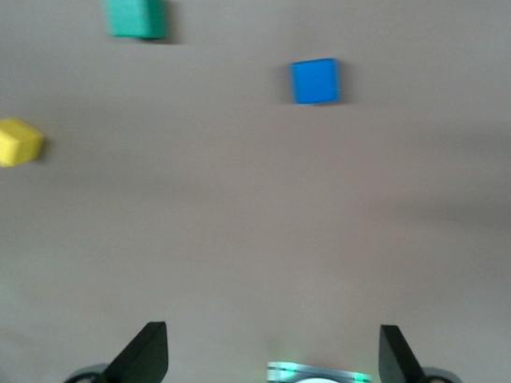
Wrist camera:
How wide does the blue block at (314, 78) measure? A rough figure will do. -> 5 cm
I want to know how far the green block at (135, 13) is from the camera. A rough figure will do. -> 42 cm
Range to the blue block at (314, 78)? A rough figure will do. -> 44 cm
